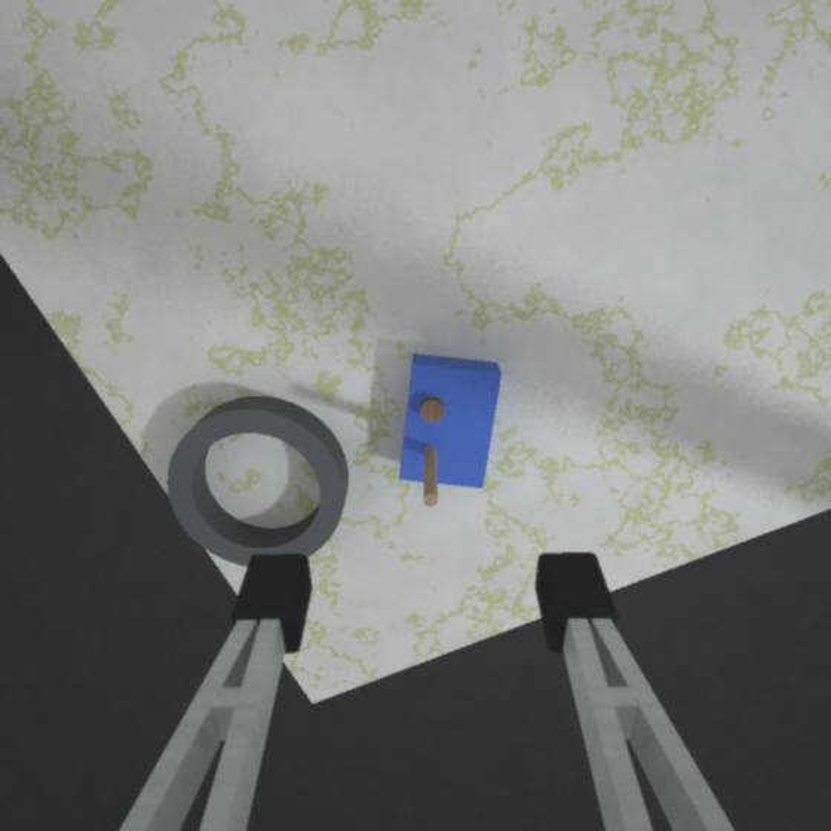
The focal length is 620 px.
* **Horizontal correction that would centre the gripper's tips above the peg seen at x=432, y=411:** 4.9 cm
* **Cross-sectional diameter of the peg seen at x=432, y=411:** 1.3 cm
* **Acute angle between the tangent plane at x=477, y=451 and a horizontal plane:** 0°
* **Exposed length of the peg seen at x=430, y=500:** 6.0 cm
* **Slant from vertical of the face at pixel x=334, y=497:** 89°
